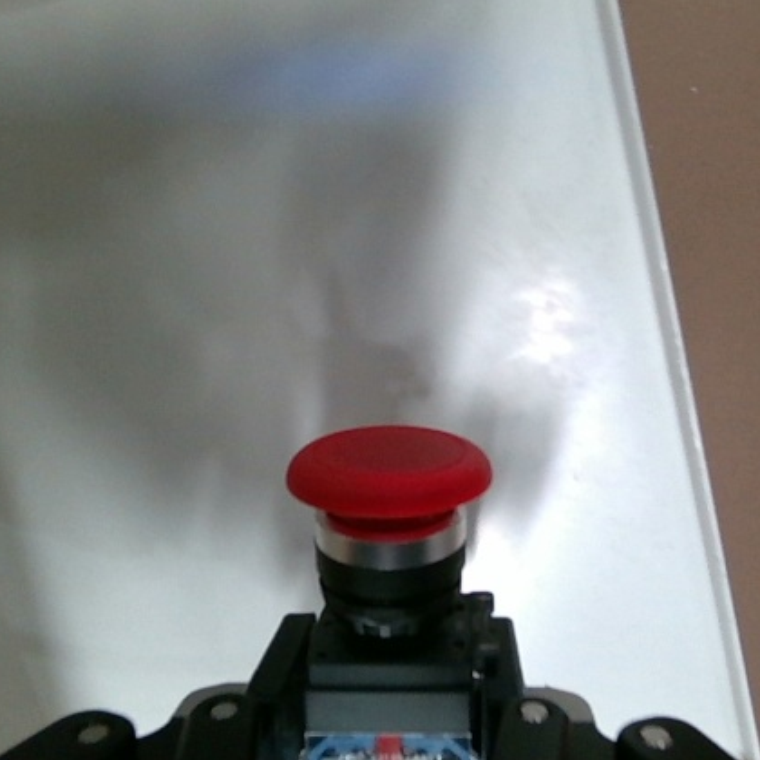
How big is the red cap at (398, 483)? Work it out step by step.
Real size ≈ 3.8 cm
Opposite edges: (286, 483), (489, 483)
Apparent size = 489 - 286 = 203 px
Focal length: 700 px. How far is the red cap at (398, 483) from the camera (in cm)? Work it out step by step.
Depth = focal length · real size / apparent size = 700 · 3.8 / 203 = 13.1 cm
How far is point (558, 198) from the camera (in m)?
0.18
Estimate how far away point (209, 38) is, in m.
0.18
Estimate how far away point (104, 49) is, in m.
0.17
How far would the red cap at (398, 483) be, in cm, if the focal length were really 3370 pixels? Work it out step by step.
Depth = focal length · real size / apparent size = 3370 · 3.8 / 203 = 63.1 cm
